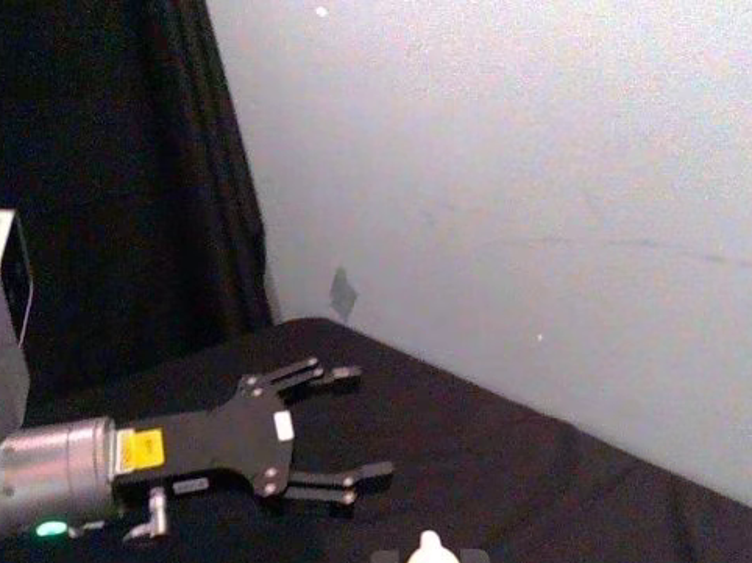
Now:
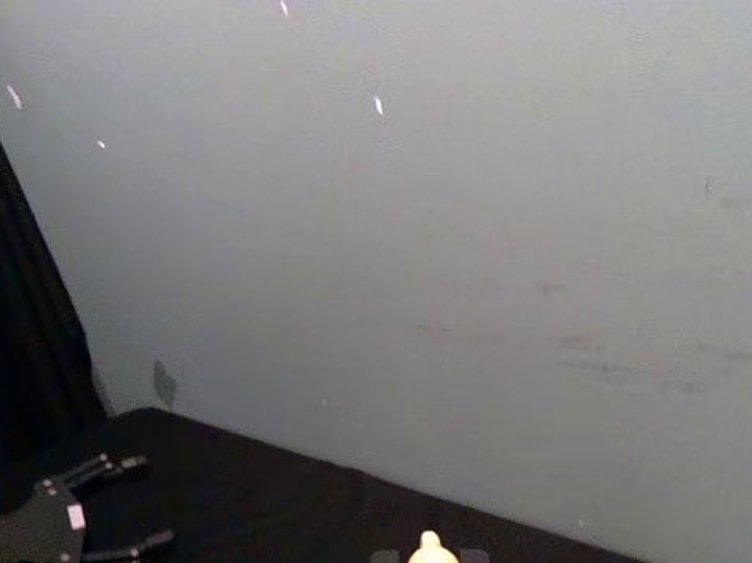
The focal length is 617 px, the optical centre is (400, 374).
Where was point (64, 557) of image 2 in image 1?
[270, 472]
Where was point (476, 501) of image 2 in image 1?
[726, 486]
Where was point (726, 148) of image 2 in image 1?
out of view
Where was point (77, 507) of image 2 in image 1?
[284, 415]
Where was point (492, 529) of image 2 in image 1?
out of view
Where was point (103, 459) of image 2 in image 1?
[311, 364]
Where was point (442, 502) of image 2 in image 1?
[680, 480]
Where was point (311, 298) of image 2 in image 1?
[553, 209]
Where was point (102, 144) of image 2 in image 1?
[320, 12]
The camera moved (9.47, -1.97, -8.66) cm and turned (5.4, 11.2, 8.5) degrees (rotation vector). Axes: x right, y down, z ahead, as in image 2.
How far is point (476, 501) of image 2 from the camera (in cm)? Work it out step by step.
Same point in image 1: (726, 486)
Lens distortion: small
With the camera's turn undone = (726, 486) rotated by (-5.4, -11.2, -8.5) degrees = (605, 497)
Disparity in x = 605 - 476 = 129 px
Pixels from centre = 605 - 400 = 205 px
Depth = (focal length × move right - pixels from centre × move ahead) / disparity = (617 × 9.47 - 205 × (-8.66)) / 129 = (5842.99 - (-1775.3)) / 129 = 7618.29 / 129 = 59.1 cm
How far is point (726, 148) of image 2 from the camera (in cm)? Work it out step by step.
Same point in image 1: out of view, so can't triangulate
Depth by eye ≈ 34.0 cm
